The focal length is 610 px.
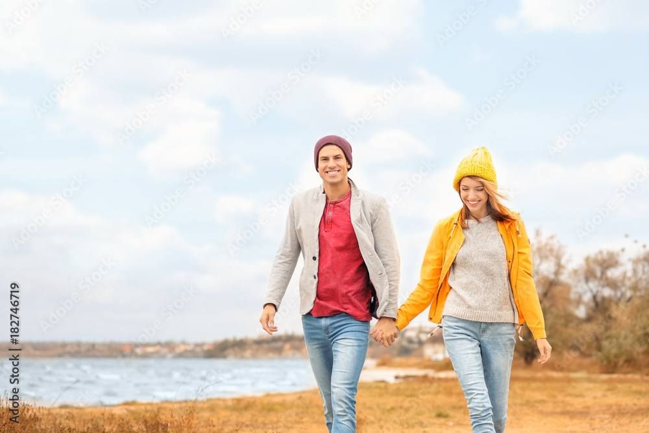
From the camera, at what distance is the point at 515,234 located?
458 centimetres

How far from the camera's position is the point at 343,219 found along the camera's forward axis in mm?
4535

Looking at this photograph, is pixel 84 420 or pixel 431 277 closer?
pixel 431 277

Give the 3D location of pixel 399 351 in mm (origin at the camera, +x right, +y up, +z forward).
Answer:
(8045, -14487, 65312)

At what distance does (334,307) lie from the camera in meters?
4.35

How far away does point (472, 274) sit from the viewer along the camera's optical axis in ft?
14.9

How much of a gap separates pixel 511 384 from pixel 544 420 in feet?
30.6

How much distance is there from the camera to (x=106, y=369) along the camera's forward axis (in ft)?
254

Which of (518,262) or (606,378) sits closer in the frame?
(518,262)

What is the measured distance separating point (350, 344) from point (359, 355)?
10 centimetres

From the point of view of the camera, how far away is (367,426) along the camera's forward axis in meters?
10.3

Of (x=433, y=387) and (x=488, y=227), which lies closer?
(x=488, y=227)

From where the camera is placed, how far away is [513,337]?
448 cm

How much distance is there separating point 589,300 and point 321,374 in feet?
148

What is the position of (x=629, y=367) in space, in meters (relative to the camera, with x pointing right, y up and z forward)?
(14.16, -7.01, 28.22)

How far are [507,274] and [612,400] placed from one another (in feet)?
43.1

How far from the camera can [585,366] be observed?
34.2 meters

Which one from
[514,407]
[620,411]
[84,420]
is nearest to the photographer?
[84,420]

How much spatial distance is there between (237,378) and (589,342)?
29865 mm

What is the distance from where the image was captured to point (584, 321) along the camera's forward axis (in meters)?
44.3

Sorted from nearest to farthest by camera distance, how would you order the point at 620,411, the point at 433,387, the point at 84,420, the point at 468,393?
the point at 468,393 < the point at 84,420 < the point at 620,411 < the point at 433,387

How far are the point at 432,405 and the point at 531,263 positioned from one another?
10831 millimetres

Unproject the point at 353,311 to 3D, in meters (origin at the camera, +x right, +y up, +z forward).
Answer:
(0.21, -0.68, 4.32)
